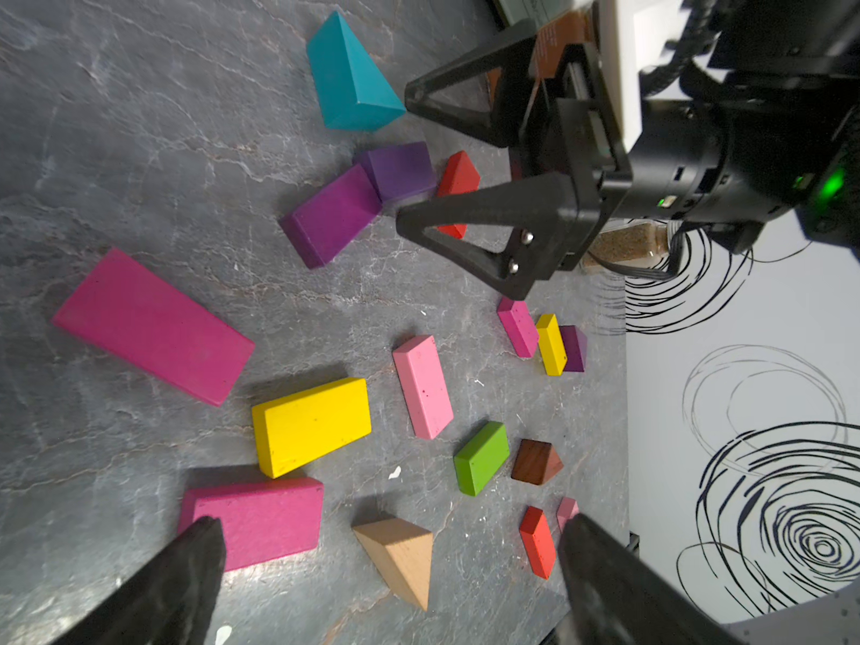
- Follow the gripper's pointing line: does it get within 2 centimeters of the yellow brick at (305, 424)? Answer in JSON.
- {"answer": false}
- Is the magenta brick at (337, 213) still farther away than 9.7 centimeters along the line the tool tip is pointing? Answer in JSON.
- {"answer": true}
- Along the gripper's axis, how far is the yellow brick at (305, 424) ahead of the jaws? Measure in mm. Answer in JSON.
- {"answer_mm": 72}
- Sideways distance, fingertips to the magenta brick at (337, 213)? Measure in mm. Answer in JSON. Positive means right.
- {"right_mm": -27}
